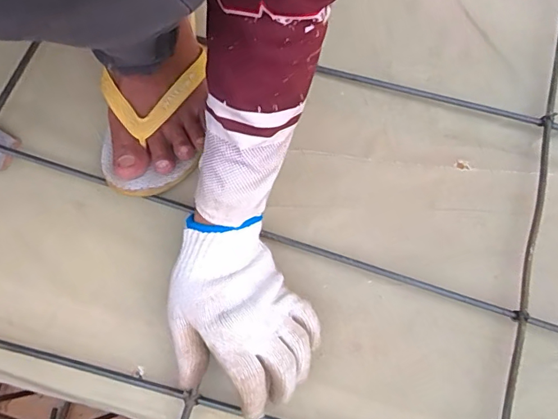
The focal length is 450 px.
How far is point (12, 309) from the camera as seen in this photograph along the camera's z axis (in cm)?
43.5

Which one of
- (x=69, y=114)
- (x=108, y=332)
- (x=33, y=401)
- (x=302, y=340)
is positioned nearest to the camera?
(x=302, y=340)

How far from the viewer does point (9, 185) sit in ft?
1.543

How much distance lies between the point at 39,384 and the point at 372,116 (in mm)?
409

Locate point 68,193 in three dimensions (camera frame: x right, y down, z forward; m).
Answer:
(-0.211, -0.017, 0.466)

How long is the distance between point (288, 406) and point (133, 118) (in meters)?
0.300

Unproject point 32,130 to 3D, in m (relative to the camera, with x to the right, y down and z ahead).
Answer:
(-0.256, -0.083, 0.484)

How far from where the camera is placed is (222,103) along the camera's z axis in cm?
31.5

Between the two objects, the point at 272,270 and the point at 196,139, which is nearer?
the point at 272,270

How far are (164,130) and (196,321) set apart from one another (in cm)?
18.6

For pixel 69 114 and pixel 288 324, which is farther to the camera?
pixel 69 114

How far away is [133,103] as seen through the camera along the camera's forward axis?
0.431m

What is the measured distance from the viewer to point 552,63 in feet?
1.521

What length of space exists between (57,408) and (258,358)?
414 millimetres

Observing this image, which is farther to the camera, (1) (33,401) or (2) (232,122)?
(1) (33,401)

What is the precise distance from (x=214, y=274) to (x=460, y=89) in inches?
13.01

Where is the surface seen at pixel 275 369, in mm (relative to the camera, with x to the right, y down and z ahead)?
(-2, 127, 359)

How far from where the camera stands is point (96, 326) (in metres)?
0.430

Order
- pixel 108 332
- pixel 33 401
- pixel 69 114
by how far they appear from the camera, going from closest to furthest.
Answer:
pixel 108 332 < pixel 69 114 < pixel 33 401

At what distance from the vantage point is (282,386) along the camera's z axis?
364mm

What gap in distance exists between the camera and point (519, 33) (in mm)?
485

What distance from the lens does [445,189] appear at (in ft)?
1.476

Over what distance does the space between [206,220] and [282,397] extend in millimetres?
160
